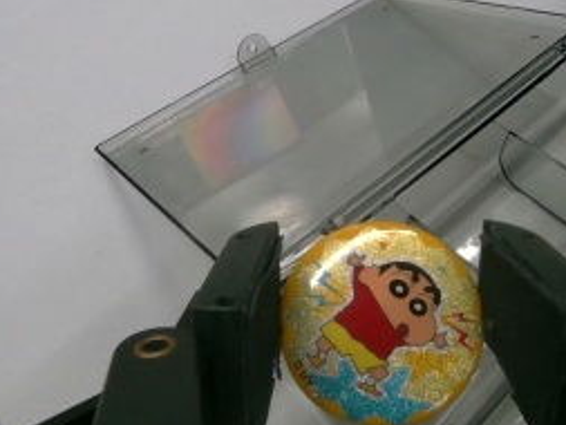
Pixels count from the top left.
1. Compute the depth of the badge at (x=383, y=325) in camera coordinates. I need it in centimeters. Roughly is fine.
9 cm
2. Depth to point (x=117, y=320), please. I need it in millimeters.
180 mm
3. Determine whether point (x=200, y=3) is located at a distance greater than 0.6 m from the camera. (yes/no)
No
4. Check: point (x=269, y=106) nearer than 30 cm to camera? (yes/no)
Yes
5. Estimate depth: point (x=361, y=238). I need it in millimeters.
95 mm
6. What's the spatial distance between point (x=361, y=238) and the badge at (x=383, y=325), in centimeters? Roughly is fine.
2 cm
